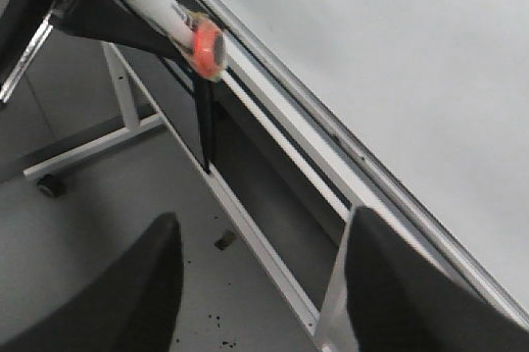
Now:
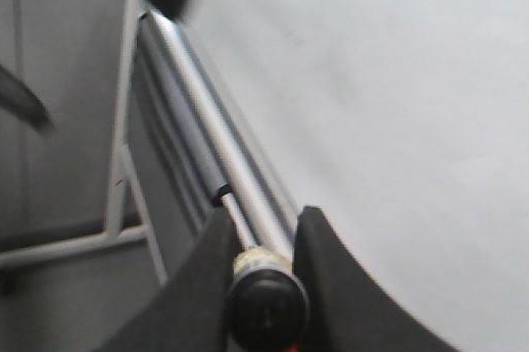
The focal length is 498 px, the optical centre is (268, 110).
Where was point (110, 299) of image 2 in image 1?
[149, 178]
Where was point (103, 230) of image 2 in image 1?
[123, 125]
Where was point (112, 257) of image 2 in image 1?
[141, 145]
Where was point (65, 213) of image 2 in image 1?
[85, 116]
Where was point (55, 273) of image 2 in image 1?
[95, 169]
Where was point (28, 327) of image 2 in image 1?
[86, 215]
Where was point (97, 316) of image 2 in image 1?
[142, 194]
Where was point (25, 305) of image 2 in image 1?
[77, 199]
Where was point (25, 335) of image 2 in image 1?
[85, 221]
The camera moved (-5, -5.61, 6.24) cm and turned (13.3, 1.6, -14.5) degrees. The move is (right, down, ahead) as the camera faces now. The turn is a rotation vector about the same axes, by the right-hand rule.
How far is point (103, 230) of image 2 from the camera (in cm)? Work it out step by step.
Match in image 1: (123, 125)
Lens distortion: small
Corrected for the turn = (123, 125) rotated by (-13.3, -1.6, 14.5) degrees = (90, 202)
Shift in y = 202 - 230 = -28 px
Pixels from centre = 202 - 110 = 92 px
Depth = (focal length * move down - pixels from centre * move ahead) / shift = (498 * (-5.61) - 92 * 6.24) / (-28) = (-2793.78 - 574.08) / (-28) = -3367.86 / (-28) = 120.3 cm
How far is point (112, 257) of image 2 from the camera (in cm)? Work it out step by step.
Match in image 1: (141, 145)
Lens distortion: small
Corrected for the turn = (141, 145) rotated by (-13.3, -1.6, 14.5) degrees = (101, 228)
Shift in y = 228 - 257 = -29 px
Pixels from centre = 228 - 110 = 118 px
Depth = (focal length * move down - pixels from centre * move ahead) / shift = (498 * (-5.61) - 118 * 6.24) / (-29) = (-2793.78 - 736.32) / (-29) = -3530.1 / (-29) = 121.7 cm
